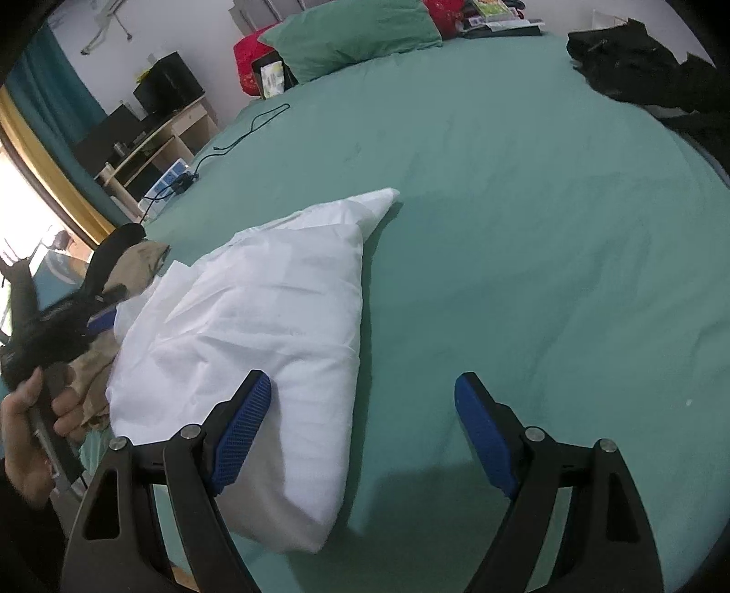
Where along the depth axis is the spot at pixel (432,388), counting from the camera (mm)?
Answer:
About 129 mm from the camera.
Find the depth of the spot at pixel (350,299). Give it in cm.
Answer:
14.8 cm from the camera.
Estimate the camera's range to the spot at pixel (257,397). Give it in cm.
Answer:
10.1 cm or so.
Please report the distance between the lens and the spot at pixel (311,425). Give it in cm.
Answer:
It's about 11.3 cm away.
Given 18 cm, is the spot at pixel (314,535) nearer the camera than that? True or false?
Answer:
true
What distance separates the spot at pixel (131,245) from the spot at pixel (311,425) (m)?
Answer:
Straight line: 0.453 m.
